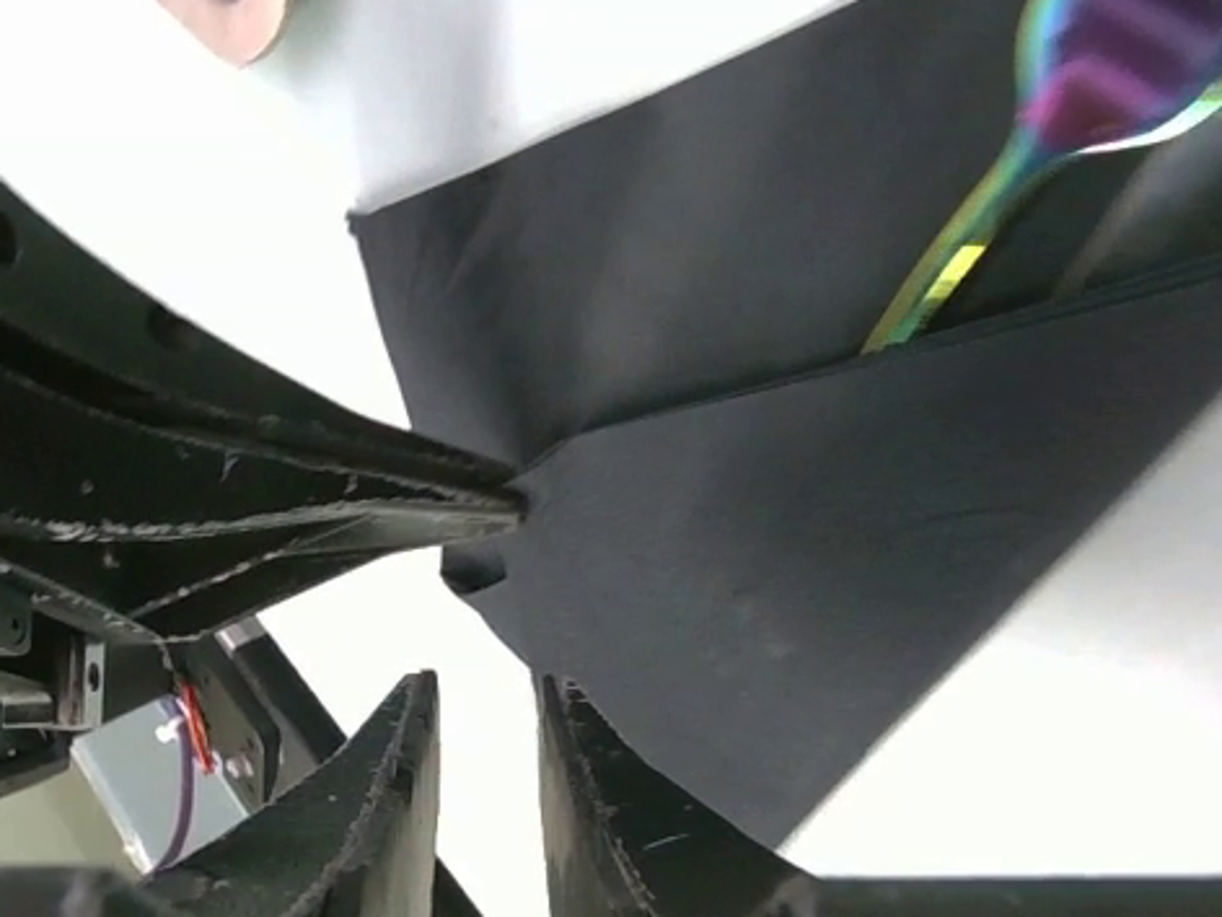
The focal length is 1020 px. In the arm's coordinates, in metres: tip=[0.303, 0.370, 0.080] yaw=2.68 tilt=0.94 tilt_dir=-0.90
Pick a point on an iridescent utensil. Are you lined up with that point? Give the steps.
Iridescent utensil: pixel (1137, 47)
Going straight down, the gripper lands at: (756, 555)
Error right in the image ≈ 0.042 m
Error up in the image ≈ 0.084 m
Image right, in the arm's axes = (cos(yaw), sin(yaw)) = (cos(2.68), sin(2.68)) = (-0.895, 0.445)
Image up, in the arm's axes = (-sin(yaw), cos(yaw)) = (-0.445, -0.895)
Move = error right × image right + error up × image up = 0.042 × (-0.895, 0.445) + 0.084 × (-0.445, -0.895) = (-0.075, -0.056) m
Target = tip + move = (0.303, 0.370) + (-0.075, -0.056) = (0.228, 0.314) m
Distance to move = √((-0.075)² + (-0.056)²) = 0.094 m
Lined up (within 0.02 m)? 0.094 ≥ 0.02, so no
